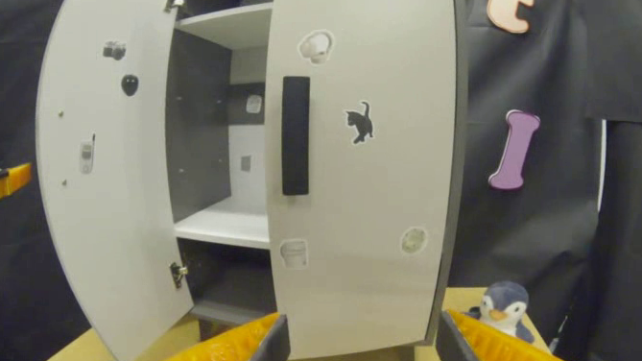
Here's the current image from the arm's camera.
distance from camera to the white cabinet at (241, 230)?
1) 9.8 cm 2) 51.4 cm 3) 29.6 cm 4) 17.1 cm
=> 2
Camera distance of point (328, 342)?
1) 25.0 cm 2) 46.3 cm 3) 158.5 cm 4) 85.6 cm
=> 2
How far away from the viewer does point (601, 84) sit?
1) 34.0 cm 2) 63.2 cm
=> 2
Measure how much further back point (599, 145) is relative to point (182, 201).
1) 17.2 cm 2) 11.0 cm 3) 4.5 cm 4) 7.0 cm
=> 1
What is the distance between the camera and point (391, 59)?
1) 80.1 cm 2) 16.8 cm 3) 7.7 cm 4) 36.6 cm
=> 4
